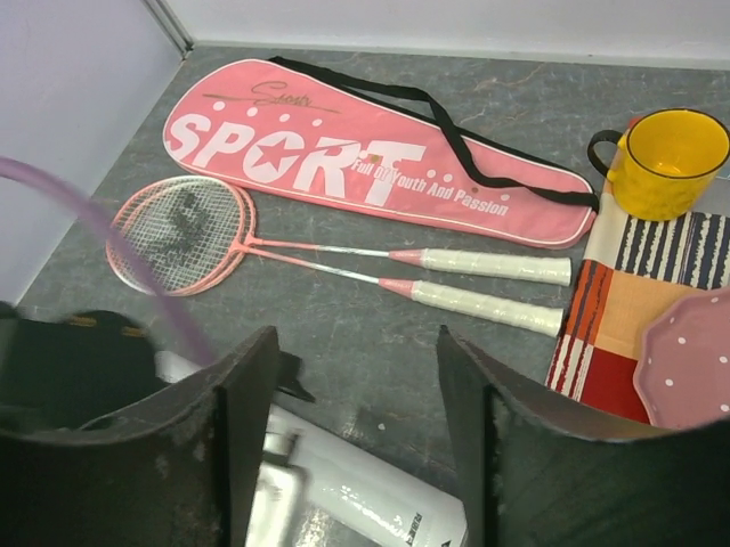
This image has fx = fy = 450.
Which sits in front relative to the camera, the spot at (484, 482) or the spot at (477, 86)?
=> The spot at (484, 482).
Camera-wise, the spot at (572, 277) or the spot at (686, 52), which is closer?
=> The spot at (572, 277).
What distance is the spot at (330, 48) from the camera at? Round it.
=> Approximately 0.78 m.
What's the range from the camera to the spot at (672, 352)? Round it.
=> Approximately 0.42 m.
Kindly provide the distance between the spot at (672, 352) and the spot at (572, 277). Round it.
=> Approximately 0.12 m.
